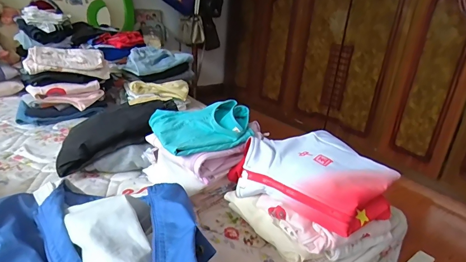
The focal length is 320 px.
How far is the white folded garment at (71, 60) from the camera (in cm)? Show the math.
Endpoints: (22, 61), (109, 67)
Physical span ≈ 27.6 cm
Span in pixels = sqrt((109 - 22)^2 + (67 - 61)^2) = 87 px
Distance = focal length * physical span / span in pixels = 320 * 27.6 / 87 = 101.5 cm
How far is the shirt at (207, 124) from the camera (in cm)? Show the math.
Endpoints: (152, 131), (249, 118)
Physical span ≈ 20.8 cm
Span in pixels = sqrt((249 - 152)^2 + (131 - 118)^2) = 98 px
Distance = focal length * physical span / span in pixels = 320 * 20.8 / 98 = 67.9 cm
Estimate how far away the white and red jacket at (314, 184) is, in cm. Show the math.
Endpoints: (244, 151), (390, 208)
Physical span ≈ 30.5 cm
Span in pixels = sqrt((390 - 244)^2 + (208 - 151)^2) = 157 px
Distance = focal length * physical span / span in pixels = 320 * 30.5 / 157 = 62.2 cm
